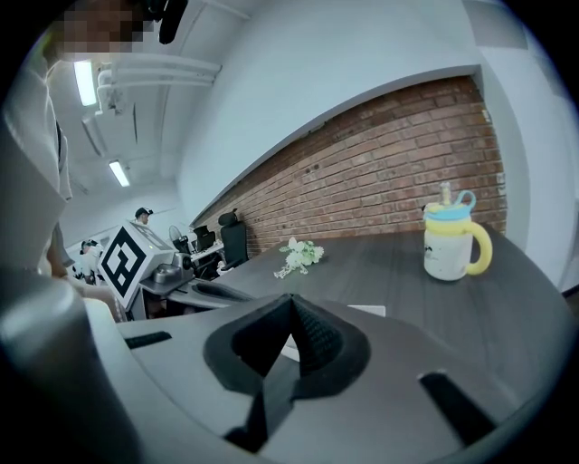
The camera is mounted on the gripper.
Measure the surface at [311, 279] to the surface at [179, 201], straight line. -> approximately 488.7 cm
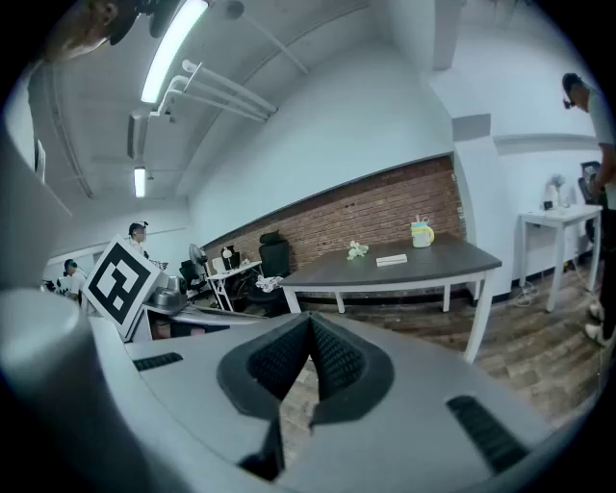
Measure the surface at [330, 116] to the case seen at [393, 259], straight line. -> approximately 152.3 cm
